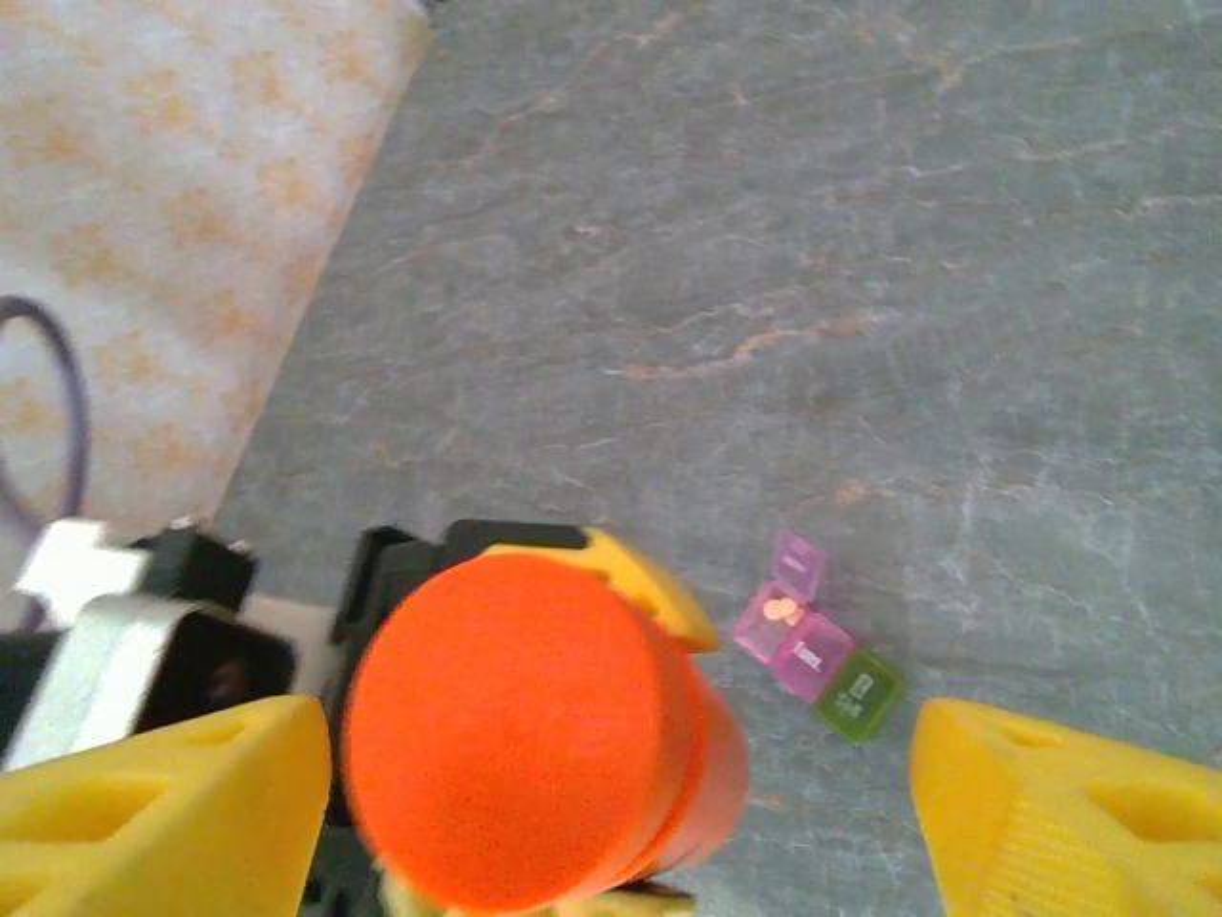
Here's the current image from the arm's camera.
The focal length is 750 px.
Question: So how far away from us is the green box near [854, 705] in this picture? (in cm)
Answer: 35.9 cm

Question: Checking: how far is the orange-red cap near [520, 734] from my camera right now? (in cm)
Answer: 10.4 cm

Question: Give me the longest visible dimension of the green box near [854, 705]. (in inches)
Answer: 1.6 in

